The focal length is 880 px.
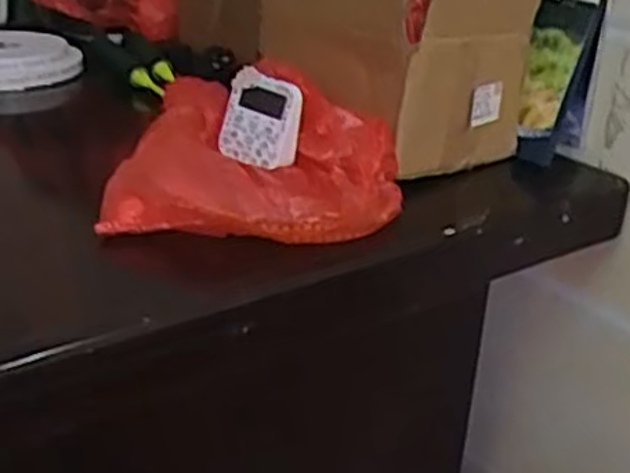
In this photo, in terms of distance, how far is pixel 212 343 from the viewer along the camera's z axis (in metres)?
0.64

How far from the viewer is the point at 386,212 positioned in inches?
29.11

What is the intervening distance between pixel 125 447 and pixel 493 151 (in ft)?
1.50

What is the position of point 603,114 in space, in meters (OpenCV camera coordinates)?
(0.296, -0.126, 0.899)

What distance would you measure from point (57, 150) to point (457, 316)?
0.62 meters

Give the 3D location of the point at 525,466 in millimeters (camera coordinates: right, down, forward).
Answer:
(262, 286, 1088)

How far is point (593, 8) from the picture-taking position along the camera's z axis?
867 mm

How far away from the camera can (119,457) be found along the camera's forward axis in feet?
2.36

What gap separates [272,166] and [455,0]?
0.21m

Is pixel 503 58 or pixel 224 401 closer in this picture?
pixel 224 401

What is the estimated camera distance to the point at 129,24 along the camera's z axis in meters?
1.16

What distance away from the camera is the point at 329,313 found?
69.9cm

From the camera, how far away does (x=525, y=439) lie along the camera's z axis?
1070 millimetres

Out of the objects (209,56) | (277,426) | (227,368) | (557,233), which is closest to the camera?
(227,368)

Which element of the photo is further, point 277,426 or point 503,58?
point 503,58

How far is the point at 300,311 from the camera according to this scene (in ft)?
2.20

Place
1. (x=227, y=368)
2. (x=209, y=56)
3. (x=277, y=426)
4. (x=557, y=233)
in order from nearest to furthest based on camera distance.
(x=227, y=368)
(x=277, y=426)
(x=557, y=233)
(x=209, y=56)

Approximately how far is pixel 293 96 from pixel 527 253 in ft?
0.85

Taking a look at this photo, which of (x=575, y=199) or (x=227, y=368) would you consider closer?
(x=227, y=368)

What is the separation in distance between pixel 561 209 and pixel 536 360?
254 mm

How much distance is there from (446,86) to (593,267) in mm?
265

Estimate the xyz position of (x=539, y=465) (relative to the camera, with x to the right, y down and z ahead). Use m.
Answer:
(0.275, 0.280, 1.073)

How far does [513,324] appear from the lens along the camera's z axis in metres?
0.99
